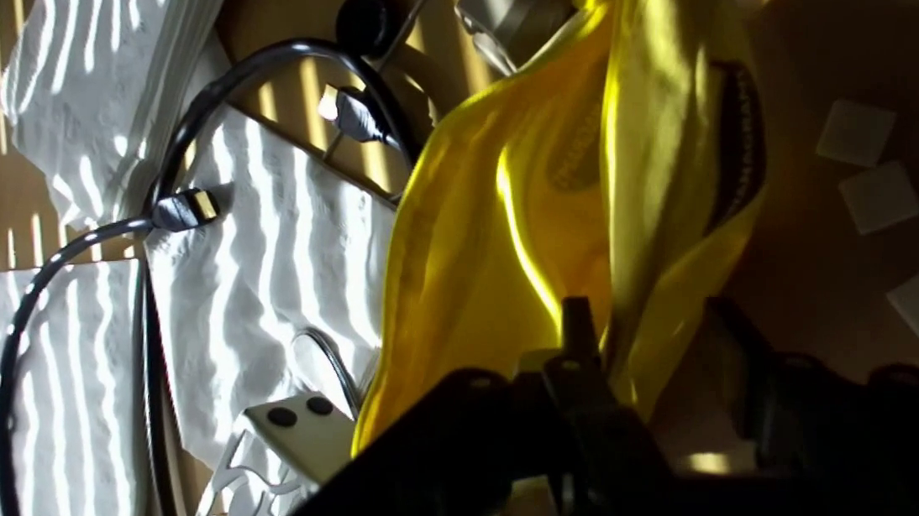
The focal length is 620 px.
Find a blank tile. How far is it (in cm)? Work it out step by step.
Position in the image: (879, 192)
Opposite edges: (870, 171), (891, 225)
Size in pixels = sqrt((891 - 870)^2 + (225 - 171)^2) = 58 px
Physical size: about 1.8 cm
Depth = focal length * physical size / size in pixels = 620 * 1.8 / 58 = 19.2 cm
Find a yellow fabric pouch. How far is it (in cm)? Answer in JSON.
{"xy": [585, 196], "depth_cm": 17.7}
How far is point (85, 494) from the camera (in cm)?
34.4
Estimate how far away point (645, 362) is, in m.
0.160
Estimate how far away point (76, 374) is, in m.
0.351
